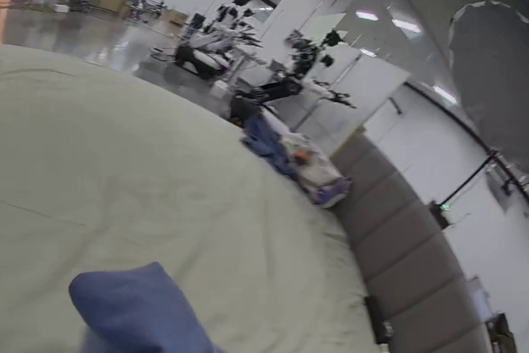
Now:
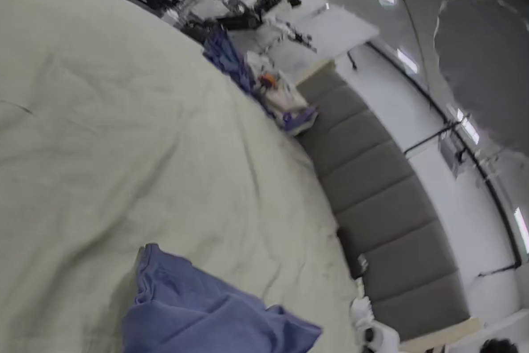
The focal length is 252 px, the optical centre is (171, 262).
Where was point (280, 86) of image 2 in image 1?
[313, 161]
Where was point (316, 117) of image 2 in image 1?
[350, 185]
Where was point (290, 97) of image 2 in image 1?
[323, 171]
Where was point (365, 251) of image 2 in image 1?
[391, 316]
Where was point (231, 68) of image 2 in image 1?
[267, 151]
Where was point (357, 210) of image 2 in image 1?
[386, 276]
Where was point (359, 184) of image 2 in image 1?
[387, 250]
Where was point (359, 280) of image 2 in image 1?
[384, 345]
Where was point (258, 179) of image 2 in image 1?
[274, 263]
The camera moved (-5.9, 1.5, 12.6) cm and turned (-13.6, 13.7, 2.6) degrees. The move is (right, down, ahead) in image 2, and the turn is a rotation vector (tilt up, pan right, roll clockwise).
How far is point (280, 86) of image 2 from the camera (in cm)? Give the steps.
Same point in image 1: (313, 161)
Lens distortion: too large to triangulate
Estimated depth: about 73.4 cm
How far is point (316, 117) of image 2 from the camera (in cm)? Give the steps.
Same point in image 1: (350, 185)
Lens distortion: too large to triangulate
Estimated depth: about 78.7 cm
